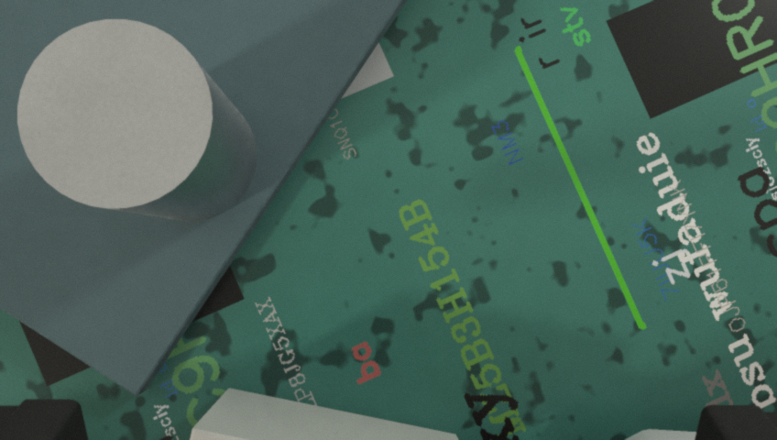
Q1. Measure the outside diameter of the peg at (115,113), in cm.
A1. 3.6 cm

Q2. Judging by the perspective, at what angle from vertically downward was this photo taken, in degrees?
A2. 4°

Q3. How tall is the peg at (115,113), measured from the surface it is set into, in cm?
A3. 5.6 cm

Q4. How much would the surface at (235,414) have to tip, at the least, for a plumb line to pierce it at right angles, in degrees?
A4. 90°

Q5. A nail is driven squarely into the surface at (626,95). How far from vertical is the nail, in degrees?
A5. 0°

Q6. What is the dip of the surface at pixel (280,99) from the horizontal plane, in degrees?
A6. 0°

